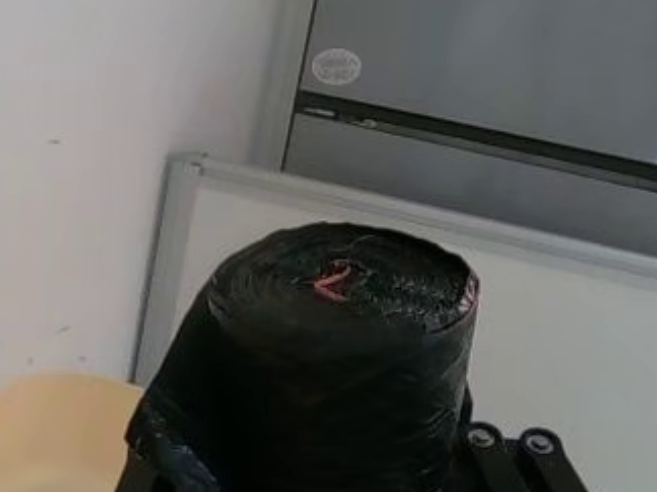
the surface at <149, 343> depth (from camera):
91.6 cm
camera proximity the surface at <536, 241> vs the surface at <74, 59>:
the surface at <74, 59>
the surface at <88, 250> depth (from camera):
74.3 cm
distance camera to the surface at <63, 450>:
56.8 cm
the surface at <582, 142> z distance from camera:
114.2 cm
